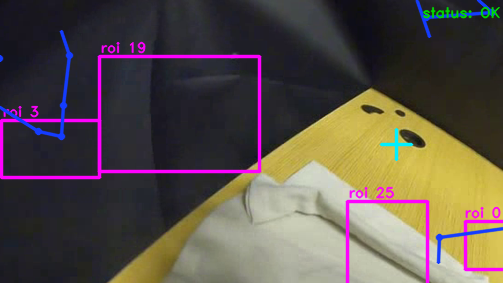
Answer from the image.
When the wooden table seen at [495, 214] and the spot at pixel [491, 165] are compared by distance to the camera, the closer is the wooden table seen at [495, 214].
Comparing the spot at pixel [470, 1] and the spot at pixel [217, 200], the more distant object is the spot at pixel [470, 1].
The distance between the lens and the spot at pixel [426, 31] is 45 centimetres.
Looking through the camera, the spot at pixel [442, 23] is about 42 centimetres away.
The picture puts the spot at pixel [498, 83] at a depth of 39 centimetres.
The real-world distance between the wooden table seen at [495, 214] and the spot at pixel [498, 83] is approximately 28 centimetres.
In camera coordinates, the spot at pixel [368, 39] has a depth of 54 centimetres.
